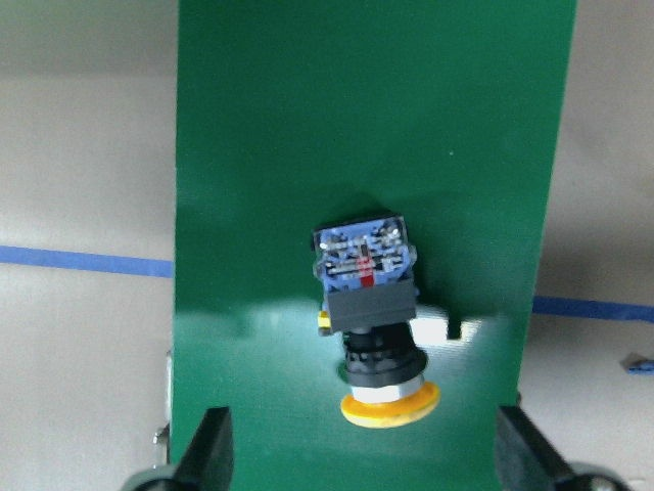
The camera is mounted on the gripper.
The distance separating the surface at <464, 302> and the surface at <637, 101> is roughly 15.5 cm.
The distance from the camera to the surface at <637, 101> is 24.8 cm.
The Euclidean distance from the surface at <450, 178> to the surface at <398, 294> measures 5.1 cm.
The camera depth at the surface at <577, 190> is 25.6 cm.
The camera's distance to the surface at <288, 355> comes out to 20.1 cm.
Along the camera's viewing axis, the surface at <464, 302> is 19.3 cm out.
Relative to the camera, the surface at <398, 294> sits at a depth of 17.3 cm.
